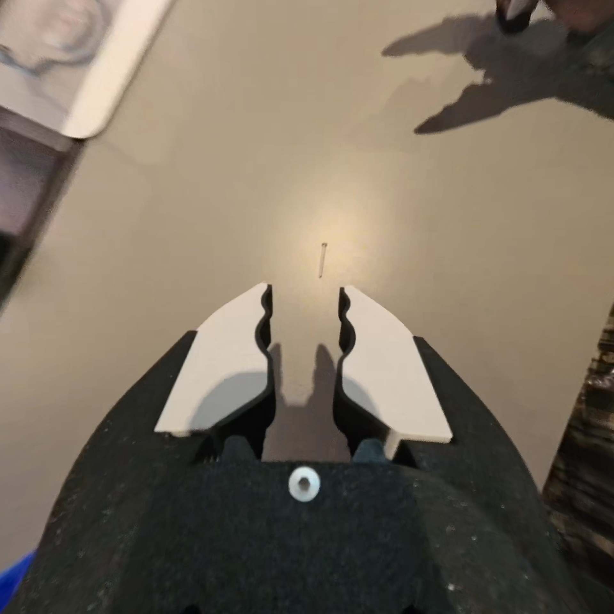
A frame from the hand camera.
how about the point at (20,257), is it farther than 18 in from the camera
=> No.
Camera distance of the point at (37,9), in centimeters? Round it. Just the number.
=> 29
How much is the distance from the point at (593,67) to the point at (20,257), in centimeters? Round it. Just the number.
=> 64
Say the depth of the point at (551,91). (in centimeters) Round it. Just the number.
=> 27
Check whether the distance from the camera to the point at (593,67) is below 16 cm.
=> No.
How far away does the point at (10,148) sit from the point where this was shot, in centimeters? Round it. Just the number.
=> 29
